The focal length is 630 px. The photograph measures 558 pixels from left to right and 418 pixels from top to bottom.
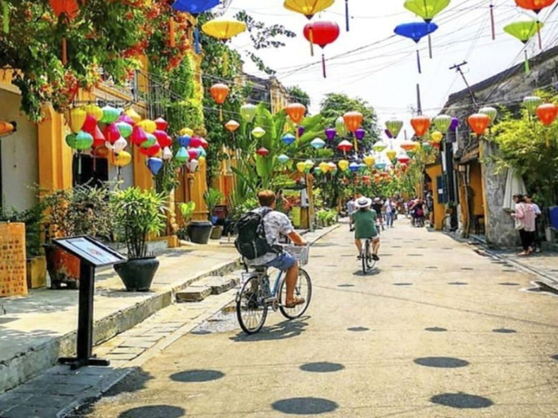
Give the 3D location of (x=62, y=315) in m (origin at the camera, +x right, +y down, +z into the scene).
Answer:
(-2.87, 1.42, 8.40)

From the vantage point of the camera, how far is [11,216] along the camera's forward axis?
10636 mm

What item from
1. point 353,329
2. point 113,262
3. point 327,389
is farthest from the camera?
point 353,329

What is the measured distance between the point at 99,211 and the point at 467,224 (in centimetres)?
1915

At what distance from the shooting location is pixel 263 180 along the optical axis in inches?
1048

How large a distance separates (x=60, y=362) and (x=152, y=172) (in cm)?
1183

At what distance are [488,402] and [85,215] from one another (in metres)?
7.95

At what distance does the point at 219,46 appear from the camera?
2246cm

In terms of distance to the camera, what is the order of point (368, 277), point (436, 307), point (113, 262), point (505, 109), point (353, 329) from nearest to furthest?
point (113, 262) < point (353, 329) < point (436, 307) < point (368, 277) < point (505, 109)

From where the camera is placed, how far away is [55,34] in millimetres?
6576

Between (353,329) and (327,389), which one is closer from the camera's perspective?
(327,389)

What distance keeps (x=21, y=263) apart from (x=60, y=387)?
4.32 meters

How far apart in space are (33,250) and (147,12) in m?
5.03

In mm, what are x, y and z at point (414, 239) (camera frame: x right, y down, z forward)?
(5642, 1275, 26401)

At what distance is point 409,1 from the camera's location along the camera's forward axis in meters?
8.08

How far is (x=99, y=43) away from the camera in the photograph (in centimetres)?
717

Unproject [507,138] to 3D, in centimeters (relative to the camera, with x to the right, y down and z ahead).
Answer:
(688, -212, 1909)

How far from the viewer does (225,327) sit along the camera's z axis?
8645mm

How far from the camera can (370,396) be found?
207 inches

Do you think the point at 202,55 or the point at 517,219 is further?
the point at 202,55

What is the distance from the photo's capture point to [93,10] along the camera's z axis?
21.0ft

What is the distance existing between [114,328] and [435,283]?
676cm

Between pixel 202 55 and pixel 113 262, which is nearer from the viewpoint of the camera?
pixel 113 262
